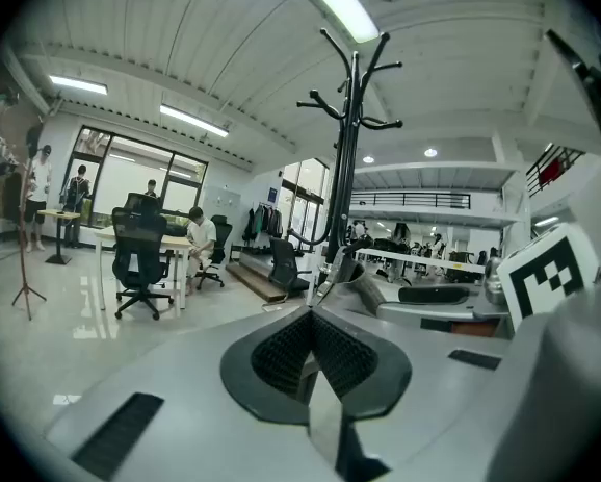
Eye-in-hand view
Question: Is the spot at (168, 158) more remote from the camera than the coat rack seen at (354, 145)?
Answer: Yes.

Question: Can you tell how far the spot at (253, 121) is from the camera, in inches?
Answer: 86.5 inches.

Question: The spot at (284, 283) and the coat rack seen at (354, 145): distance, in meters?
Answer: 1.635 meters.

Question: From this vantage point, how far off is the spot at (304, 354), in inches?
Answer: 3.7 inches.

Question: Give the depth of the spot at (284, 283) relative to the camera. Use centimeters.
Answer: 176.7 centimeters.

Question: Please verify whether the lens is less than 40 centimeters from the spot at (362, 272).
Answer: Yes.

